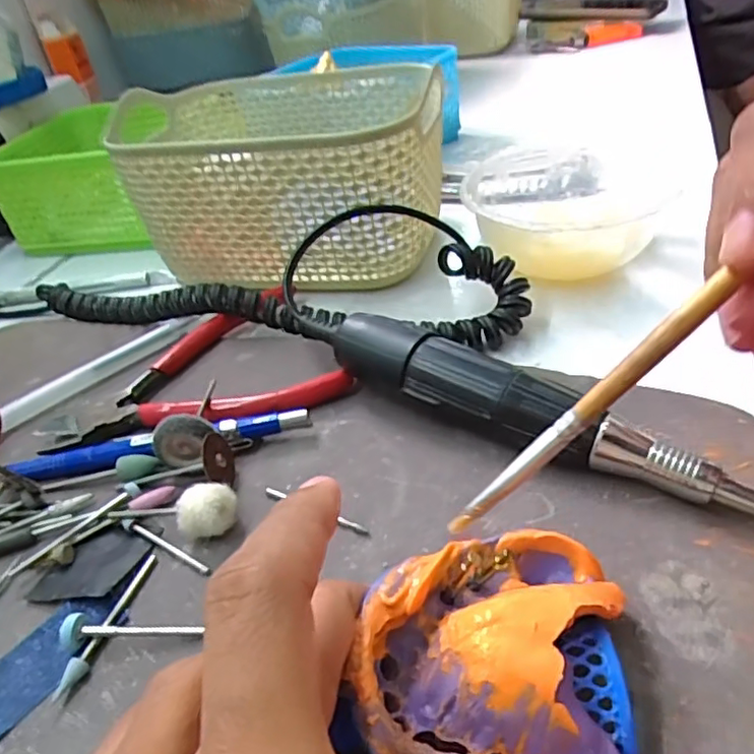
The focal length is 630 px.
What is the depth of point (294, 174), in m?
0.31
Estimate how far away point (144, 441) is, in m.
0.23
